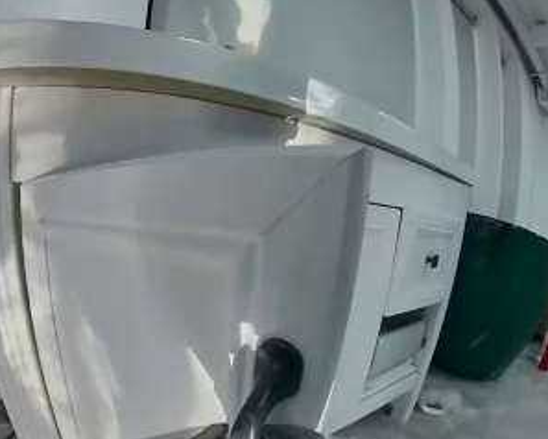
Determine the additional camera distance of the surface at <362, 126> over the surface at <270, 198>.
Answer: 12.3 inches
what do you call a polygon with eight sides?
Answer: a polygon with eight sides is called an octagon.
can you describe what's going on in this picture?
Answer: it's a wide-angle, close-up view of a white cabinet with a panelled door that looks partly open, and a dark rounded object in front of it at the bottom. there's a small drawer and an open shelf further along the cabinet. beyond that, something big and dark green stands on a greyish floor.
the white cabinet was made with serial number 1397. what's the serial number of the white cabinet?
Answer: the white cabinet's serial number is 1397.
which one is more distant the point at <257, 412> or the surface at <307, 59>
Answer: the surface at <307, 59>
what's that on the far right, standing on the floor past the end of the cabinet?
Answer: it's a big dark green container, something like a bin or a tub.
